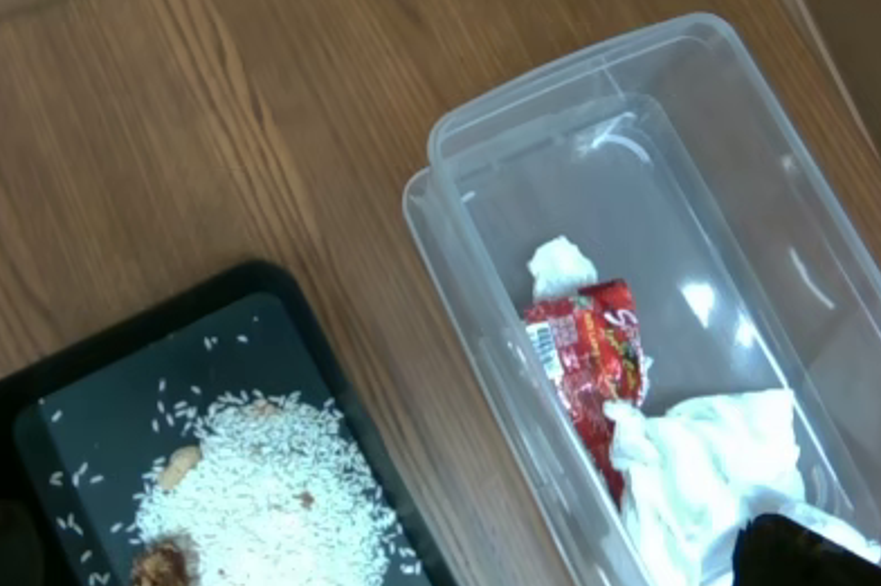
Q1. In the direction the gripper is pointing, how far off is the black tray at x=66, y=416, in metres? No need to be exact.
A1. 0.26 m.

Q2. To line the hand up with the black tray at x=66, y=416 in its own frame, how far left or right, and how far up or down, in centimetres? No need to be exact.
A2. Left: 18 cm, then down: 17 cm.

